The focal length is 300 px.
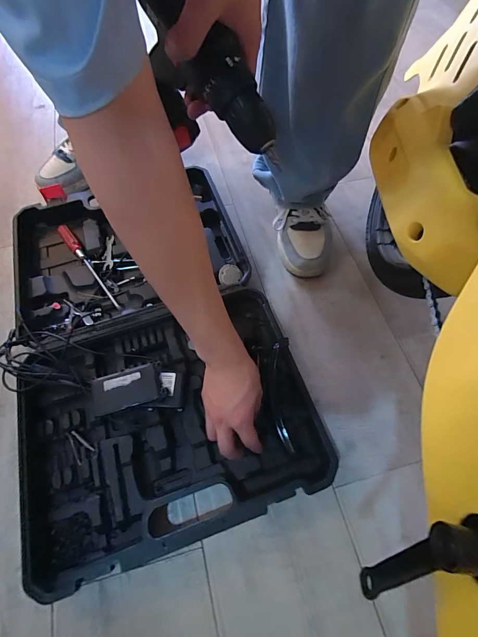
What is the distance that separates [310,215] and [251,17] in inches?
13.75

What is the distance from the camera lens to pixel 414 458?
1.474 ft

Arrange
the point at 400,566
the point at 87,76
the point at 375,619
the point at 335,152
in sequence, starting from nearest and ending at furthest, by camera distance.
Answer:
the point at 87,76
the point at 400,566
the point at 375,619
the point at 335,152

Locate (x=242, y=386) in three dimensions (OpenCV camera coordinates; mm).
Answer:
(4, 84, 374)

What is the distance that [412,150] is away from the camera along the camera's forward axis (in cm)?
35.3

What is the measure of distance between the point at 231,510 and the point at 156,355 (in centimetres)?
25.4

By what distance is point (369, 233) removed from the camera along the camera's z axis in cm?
60.1

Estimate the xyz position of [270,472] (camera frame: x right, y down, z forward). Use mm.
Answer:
(45, 219, 429)

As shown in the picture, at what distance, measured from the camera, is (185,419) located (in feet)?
1.521

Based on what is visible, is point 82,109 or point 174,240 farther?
point 174,240

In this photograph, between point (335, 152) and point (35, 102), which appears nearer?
point (335, 152)

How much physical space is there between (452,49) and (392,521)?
2.106ft

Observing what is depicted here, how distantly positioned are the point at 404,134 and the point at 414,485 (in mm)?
474

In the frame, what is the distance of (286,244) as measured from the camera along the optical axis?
580 mm

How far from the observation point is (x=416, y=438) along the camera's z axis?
0.460 metres

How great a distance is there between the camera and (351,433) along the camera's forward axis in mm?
473

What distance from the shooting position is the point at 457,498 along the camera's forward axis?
0.212 meters

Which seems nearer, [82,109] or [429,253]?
[82,109]

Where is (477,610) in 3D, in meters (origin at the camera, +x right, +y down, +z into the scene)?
(0.148, 0.181, 0.187)

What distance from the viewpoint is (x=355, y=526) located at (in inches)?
16.51

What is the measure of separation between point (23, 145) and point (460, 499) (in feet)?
3.529

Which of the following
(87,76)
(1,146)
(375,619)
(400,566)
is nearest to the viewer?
(87,76)

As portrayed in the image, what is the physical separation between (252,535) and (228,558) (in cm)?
4.1
